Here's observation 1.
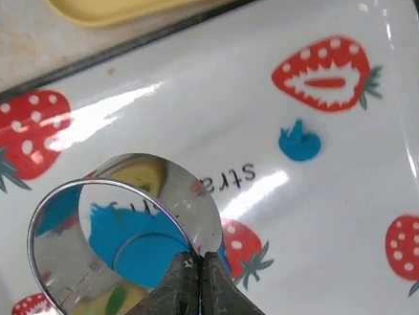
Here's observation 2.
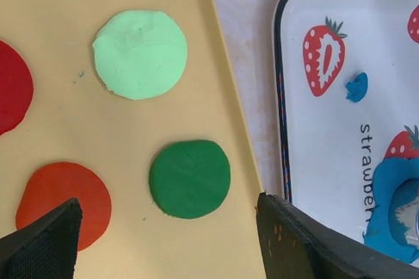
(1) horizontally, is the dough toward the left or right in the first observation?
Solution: left
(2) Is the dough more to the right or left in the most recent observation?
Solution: left
